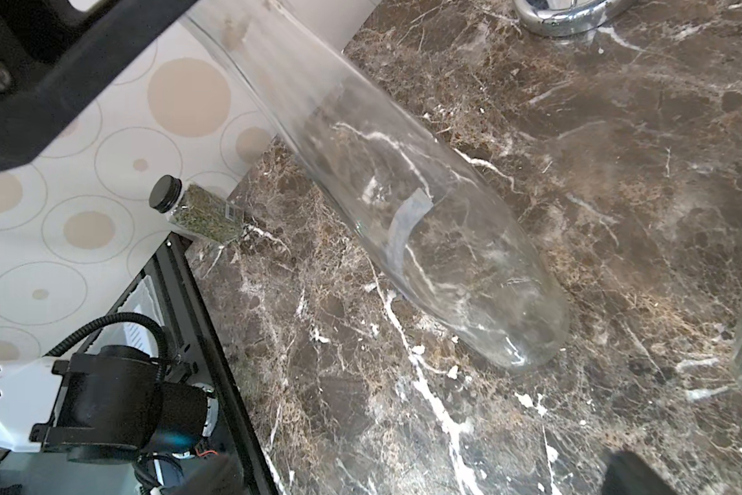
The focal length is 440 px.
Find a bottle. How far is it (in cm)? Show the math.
Pixel: (201, 216)
Opposite edges: (183, 233), (208, 190)
Size in pixels = sqrt((208 - 183)**2 + (233 - 190)**2) = 50 px
Real size ~ 5.9 cm
Distance from the camera = focal length * real size / size in pixels = 440 * 5.9 / 50 = 51.9 cm
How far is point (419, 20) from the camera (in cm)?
56.8
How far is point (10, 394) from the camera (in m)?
0.33
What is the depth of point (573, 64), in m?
0.41
